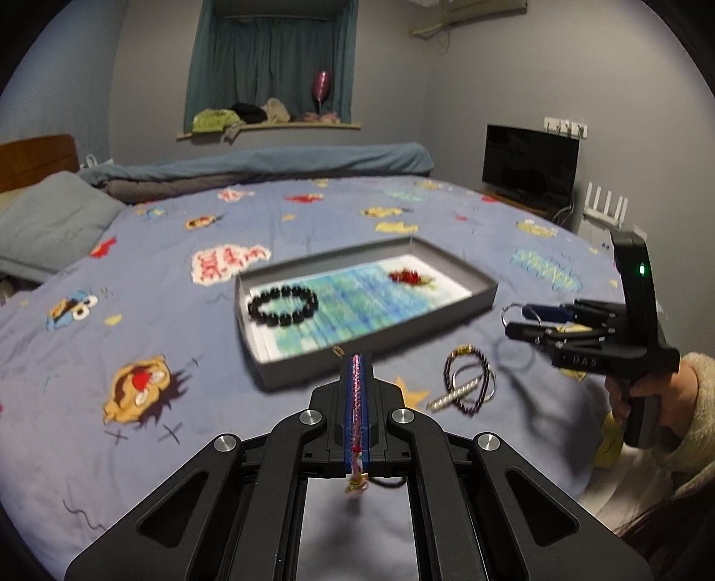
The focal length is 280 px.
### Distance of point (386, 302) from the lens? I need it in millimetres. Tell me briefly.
Close to 348 millimeters.

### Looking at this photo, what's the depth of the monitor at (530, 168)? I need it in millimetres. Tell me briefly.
It's roughly 1313 millimeters from the lens.

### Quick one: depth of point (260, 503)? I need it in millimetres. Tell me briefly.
That's 42 millimeters.

